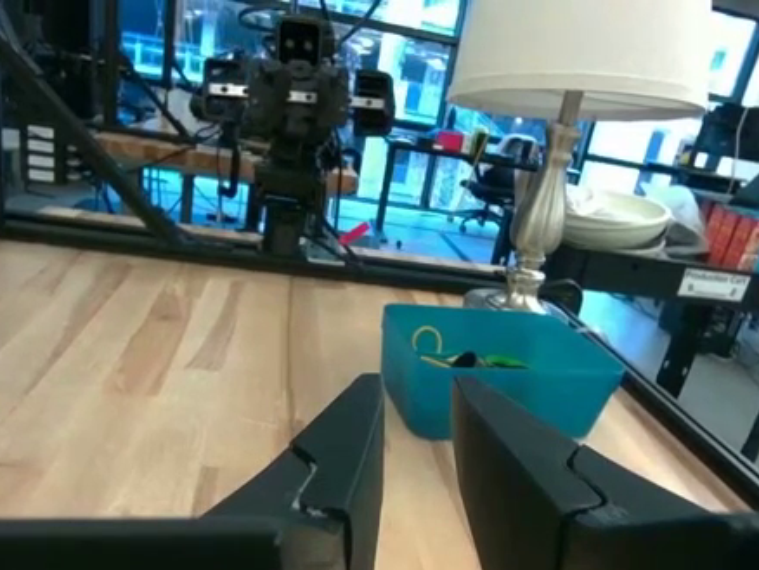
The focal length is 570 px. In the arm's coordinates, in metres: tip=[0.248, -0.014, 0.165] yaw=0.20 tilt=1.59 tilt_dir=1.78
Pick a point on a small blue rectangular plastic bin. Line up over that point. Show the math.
Small blue rectangular plastic bin: at (565, 382)
Going straight down, the gripper lands: below the picture
Offset right in the picture ≈ 0.155 m
Offset up in the picture ≈ 0.299 m
Picture right, in the arm's axes = (cos(yaw), sin(yaw)) = (cos(0.20), sin(0.20)) = (0.980, 0.199)
Picture up, in the arm's axes = (-sin(yaw), cos(yaw)) = (-0.199, 0.980)
Move = offset right × picture right + offset up × picture up = 0.155 × (0.980, 0.199) + 0.299 × (-0.199, 0.980) = (0.092, 0.324) m
New position = tip + move = (0.248, -0.014) + (0.092, 0.324) = (0.340, 0.310) m
Distance to move = √(0.092² + 0.324²) = 0.337 m
Already lined up (within 0.02 m)? 0.337 ≥ 0.02, so no
